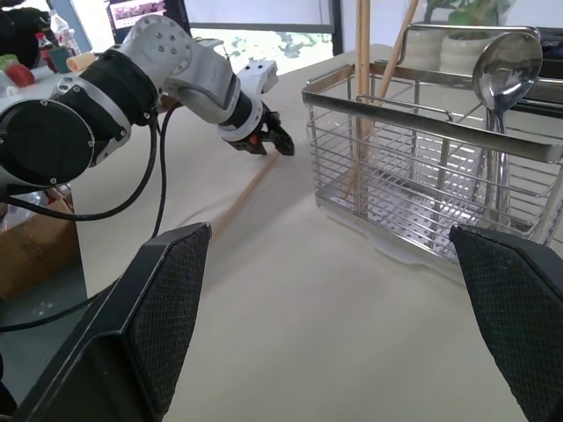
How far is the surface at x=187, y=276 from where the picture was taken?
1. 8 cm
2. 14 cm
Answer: 1
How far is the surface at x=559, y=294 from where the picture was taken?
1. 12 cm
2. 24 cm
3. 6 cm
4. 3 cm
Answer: 3
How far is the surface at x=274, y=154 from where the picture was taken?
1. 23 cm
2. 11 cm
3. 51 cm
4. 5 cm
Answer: 3
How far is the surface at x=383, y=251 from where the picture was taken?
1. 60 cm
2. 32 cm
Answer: 2
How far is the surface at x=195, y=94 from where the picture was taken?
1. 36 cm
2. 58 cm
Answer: 1
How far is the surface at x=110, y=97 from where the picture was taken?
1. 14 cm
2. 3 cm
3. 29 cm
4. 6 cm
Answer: 3
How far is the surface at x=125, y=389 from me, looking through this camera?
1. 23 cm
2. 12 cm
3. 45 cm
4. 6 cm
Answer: 4
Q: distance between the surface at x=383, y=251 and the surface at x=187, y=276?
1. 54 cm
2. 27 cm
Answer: 2
